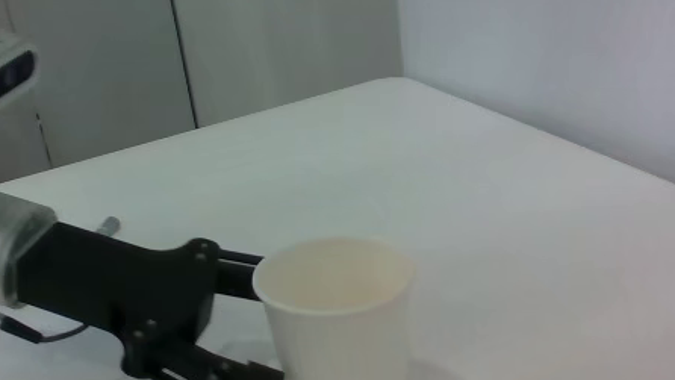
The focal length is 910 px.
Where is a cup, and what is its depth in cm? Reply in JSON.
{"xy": [335, 294], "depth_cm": 45.1}
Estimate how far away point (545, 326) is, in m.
0.513
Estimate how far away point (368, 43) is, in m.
1.252
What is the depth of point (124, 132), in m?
1.824
